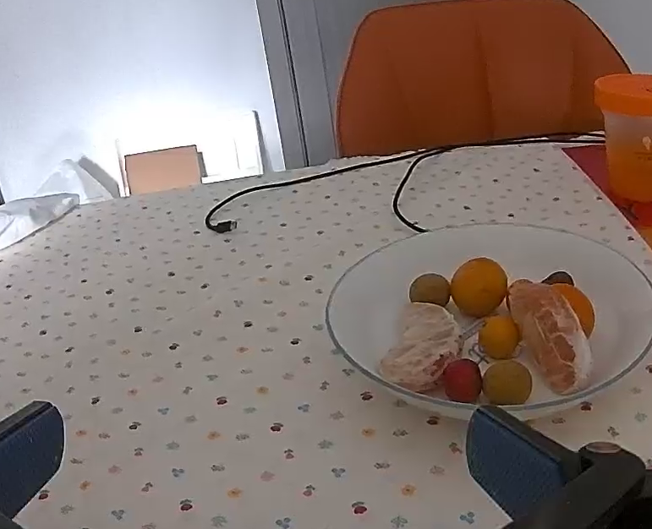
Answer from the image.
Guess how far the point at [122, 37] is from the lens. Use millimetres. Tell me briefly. Around 1772 mm.
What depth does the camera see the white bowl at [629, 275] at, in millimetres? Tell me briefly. Estimated at 373 mm.
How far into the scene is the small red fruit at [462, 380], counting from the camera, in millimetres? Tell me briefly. Around 329 mm.
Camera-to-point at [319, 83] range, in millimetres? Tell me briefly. Estimated at 1859 mm.
